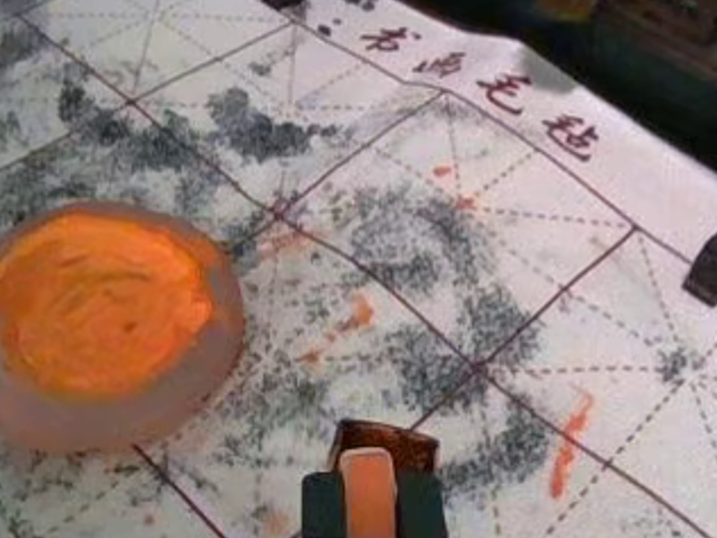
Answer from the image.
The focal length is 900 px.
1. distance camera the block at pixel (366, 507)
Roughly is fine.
Approximately 0.16 meters.
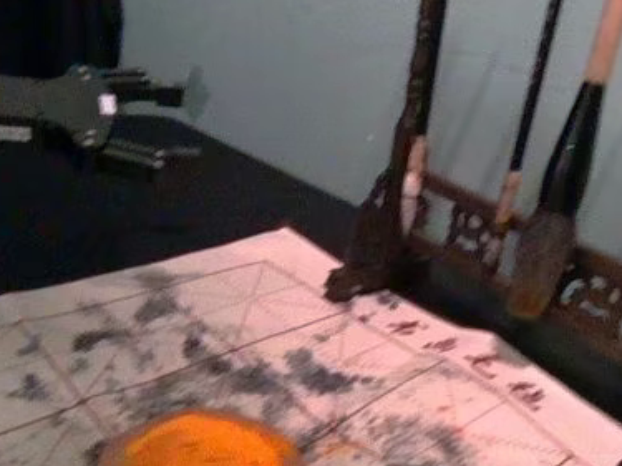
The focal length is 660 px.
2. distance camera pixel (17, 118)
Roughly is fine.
Approximately 0.42 meters.
